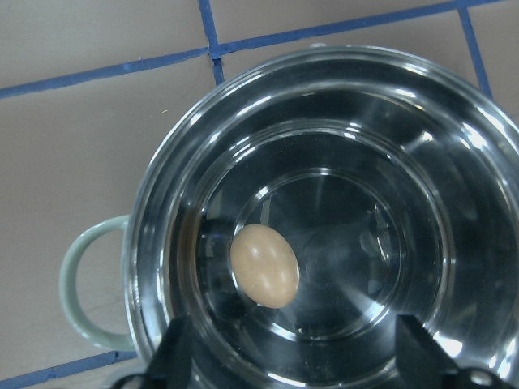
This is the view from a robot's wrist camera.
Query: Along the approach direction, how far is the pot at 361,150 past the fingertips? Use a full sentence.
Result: The axial distance from the jaws to the pot at 361,150 is 11.5 cm.
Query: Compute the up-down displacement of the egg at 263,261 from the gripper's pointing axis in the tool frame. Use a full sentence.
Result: In the end effector frame, the vertical misalignment between the approach axis and the egg at 263,261 is 0.2 cm up.
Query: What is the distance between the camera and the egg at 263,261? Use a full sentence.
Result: From the viewpoint of this photo, the egg at 263,261 is 25.9 cm away.
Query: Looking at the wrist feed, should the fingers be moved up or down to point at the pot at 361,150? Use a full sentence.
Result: To face the pot at 361,150 head-on, the arm should shift in its camera frame up.
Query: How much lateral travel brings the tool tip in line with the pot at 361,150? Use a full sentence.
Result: The lateral shift required before the jaws line up with the pot at 361,150 is 5.8 cm right.
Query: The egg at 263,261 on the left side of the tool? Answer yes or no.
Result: Yes.
